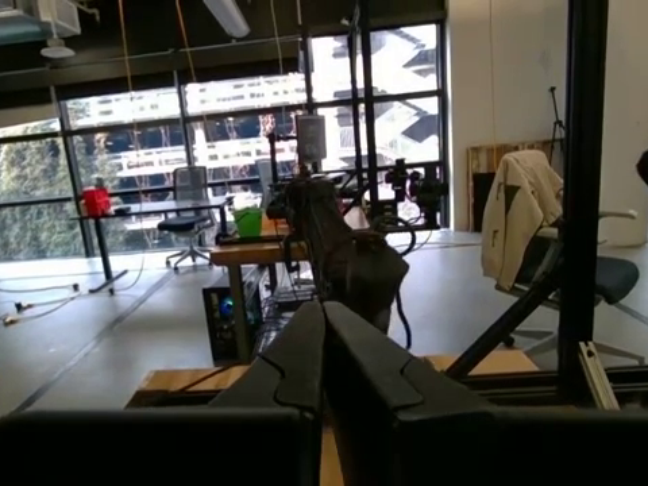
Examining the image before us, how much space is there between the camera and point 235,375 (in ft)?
2.750

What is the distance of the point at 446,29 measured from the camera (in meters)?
4.390

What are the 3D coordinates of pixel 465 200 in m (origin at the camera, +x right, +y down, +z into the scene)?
(1.416, -0.431, 4.564)

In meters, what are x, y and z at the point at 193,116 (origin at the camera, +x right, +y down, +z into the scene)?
(-1.381, -1.336, 4.525)

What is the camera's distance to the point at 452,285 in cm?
352.6

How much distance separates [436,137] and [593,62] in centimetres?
431.7

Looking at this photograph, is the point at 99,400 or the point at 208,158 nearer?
the point at 99,400

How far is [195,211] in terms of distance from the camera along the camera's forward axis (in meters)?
4.400

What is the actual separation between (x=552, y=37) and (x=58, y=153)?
5.104 metres

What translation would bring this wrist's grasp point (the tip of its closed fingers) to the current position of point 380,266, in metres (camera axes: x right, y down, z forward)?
(0.060, 0.006, 0.381)

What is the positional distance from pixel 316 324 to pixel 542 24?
4.895m

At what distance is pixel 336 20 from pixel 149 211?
8.765 ft

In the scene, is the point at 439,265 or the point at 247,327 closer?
the point at 247,327

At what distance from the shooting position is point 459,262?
4.050 metres

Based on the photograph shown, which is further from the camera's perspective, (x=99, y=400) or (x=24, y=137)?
(x=24, y=137)

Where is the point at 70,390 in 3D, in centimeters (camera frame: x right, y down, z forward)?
(-146.4, 85.6, 239.0)

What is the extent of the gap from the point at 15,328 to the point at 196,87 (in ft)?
9.339

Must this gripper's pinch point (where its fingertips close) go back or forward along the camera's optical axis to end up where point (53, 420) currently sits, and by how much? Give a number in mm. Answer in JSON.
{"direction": "back", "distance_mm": 77}

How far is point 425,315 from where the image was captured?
3.016 meters

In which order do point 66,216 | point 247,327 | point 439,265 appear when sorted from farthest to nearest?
point 66,216 > point 439,265 > point 247,327

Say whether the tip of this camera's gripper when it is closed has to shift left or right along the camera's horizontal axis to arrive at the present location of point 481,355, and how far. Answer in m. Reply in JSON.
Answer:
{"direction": "right", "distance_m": 0.243}

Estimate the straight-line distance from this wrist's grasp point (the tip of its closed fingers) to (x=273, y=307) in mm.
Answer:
2726

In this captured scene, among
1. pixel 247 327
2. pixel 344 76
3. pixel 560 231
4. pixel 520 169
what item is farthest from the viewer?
pixel 344 76

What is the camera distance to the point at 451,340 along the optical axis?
263.1 centimetres

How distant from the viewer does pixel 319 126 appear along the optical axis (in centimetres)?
313.8

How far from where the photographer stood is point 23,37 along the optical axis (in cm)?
404.9

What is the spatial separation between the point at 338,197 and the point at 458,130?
4063mm
